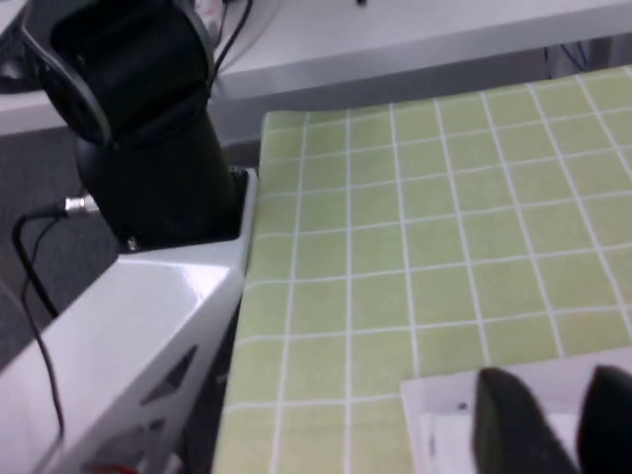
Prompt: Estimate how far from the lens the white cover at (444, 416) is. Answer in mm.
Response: Somewhere near 316mm.

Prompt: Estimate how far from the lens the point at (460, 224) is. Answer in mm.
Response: Somewhere near 427mm.

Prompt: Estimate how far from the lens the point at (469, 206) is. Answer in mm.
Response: Somewhere near 438mm.

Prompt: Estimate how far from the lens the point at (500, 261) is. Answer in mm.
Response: Somewhere near 395mm.

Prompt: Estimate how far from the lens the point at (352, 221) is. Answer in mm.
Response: Somewhere near 452mm.

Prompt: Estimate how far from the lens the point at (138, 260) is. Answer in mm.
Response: Somewhere near 445mm.

